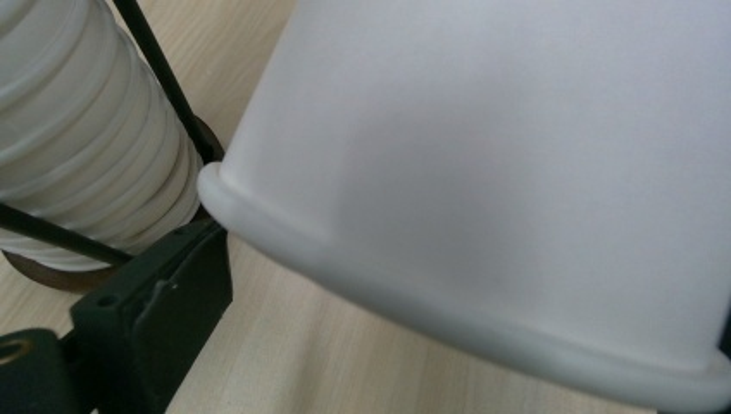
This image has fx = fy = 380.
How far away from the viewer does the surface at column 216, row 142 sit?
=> Its depth is about 20.4 centimeters.
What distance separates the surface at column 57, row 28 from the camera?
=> Looks like 9.5 centimeters.
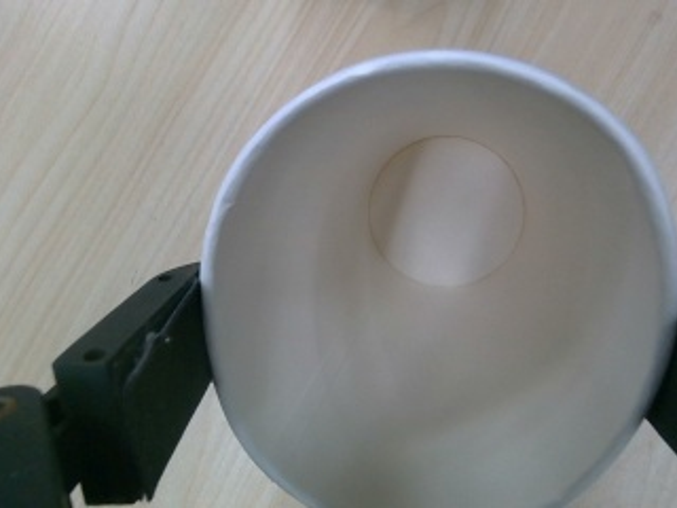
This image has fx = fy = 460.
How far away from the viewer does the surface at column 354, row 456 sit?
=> Its depth is about 9.2 centimeters.
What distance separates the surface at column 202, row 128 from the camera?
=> Looks like 21.8 centimeters.
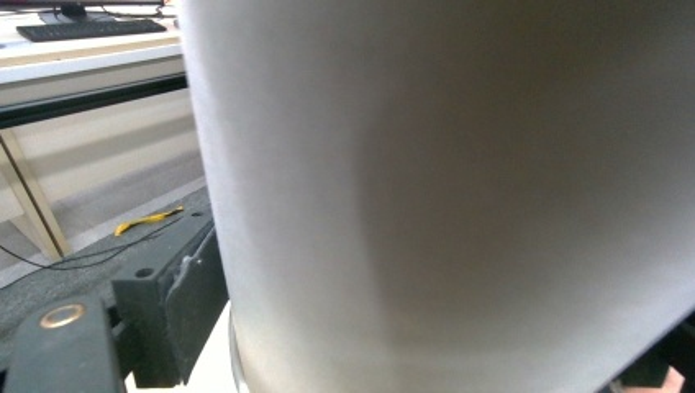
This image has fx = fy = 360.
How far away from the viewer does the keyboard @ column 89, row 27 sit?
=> Its depth is about 129.1 centimeters.
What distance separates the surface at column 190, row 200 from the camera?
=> Looks like 174.9 centimeters.
